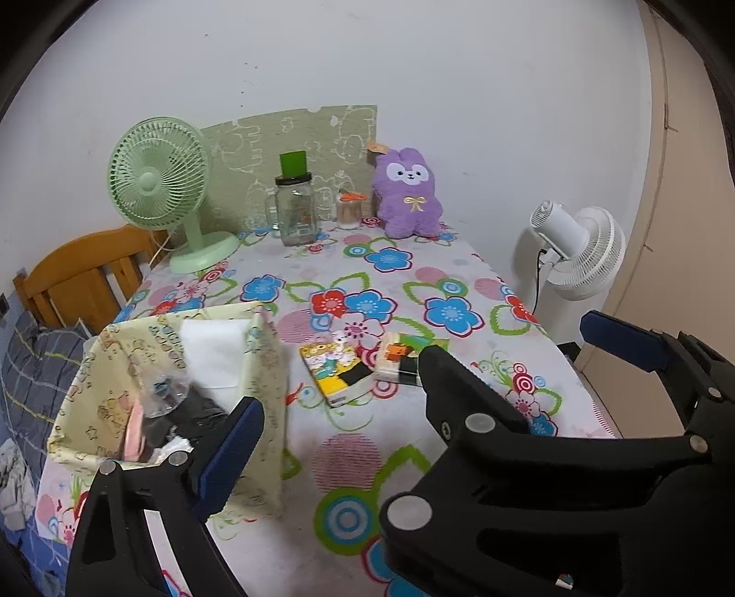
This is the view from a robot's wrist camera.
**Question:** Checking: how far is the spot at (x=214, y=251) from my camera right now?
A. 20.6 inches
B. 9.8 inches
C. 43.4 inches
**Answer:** A

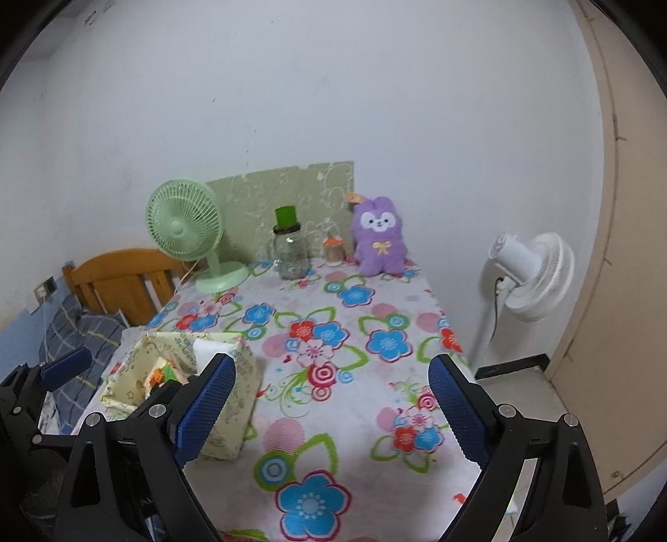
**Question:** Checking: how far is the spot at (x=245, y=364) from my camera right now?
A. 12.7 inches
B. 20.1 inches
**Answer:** A

